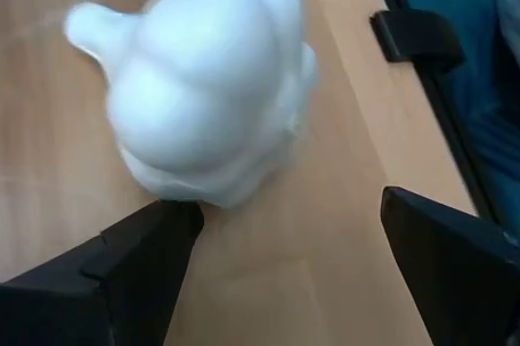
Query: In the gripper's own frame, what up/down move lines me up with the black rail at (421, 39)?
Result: It's 4.3 cm up in the gripper's frame.
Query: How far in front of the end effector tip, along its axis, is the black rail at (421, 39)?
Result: About 8.1 cm.
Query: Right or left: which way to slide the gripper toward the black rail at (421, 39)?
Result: Right, as far as I can tell.
